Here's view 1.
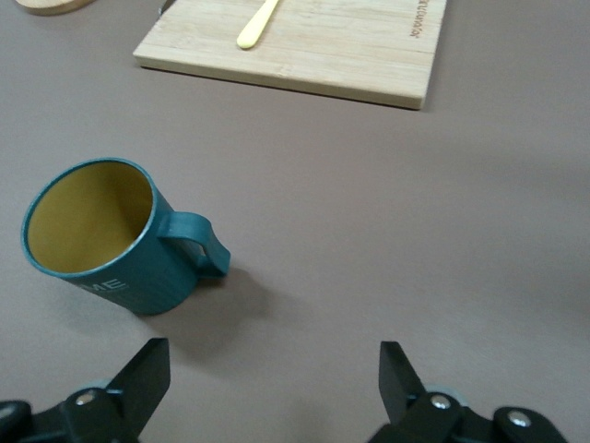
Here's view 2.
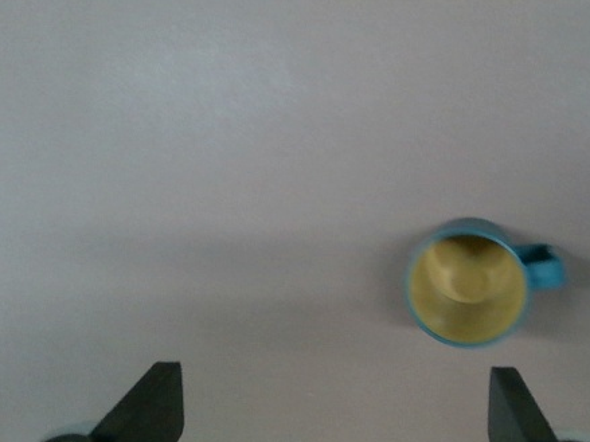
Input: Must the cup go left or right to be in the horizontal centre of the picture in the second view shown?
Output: Left
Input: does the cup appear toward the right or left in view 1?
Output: Left
